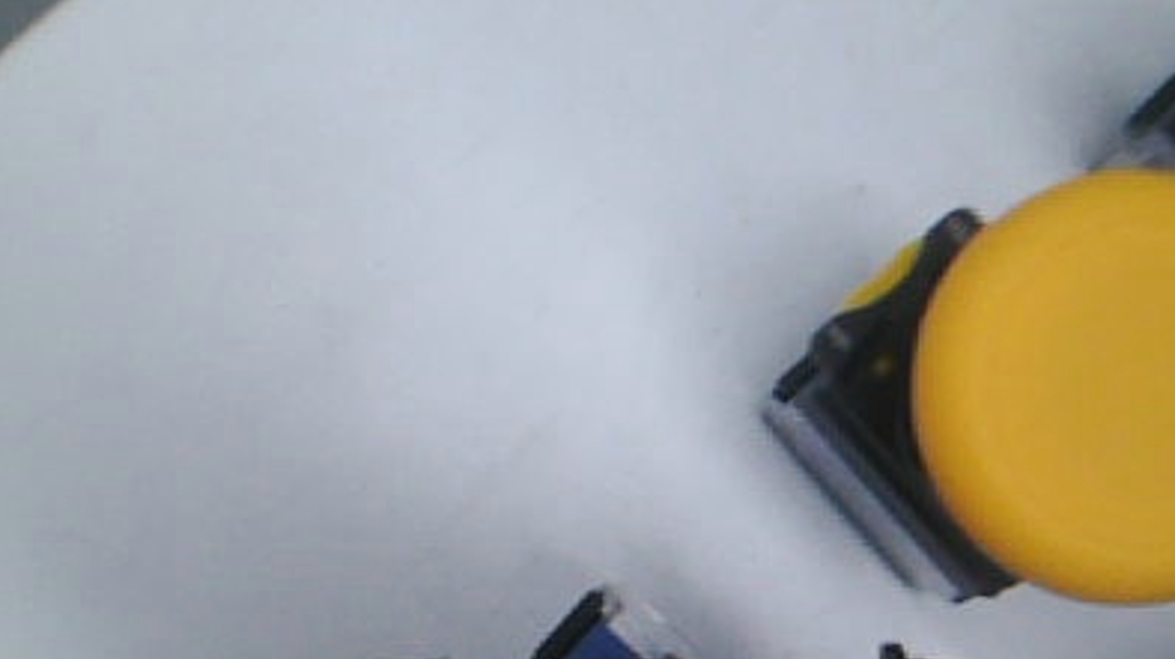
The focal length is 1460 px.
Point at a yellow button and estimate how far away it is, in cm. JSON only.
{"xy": [1125, 362], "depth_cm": 12.8}
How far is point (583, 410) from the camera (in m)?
0.200
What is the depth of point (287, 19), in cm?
19.8
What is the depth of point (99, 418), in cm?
19.3
